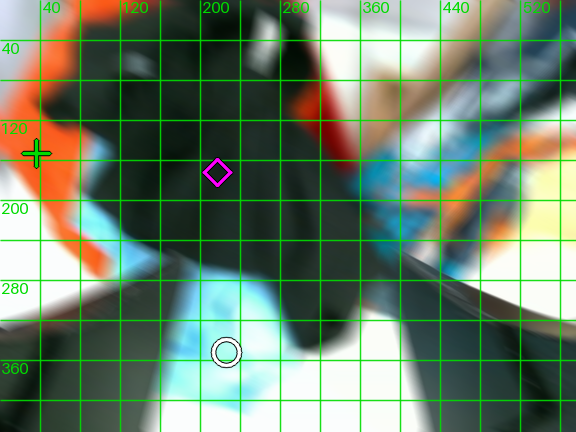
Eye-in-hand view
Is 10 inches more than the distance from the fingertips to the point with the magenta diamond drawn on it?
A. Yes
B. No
A
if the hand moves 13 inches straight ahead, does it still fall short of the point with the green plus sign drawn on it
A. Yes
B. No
B
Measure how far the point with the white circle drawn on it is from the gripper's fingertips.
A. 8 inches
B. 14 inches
A
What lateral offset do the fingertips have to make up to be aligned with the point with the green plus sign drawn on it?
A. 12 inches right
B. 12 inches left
B
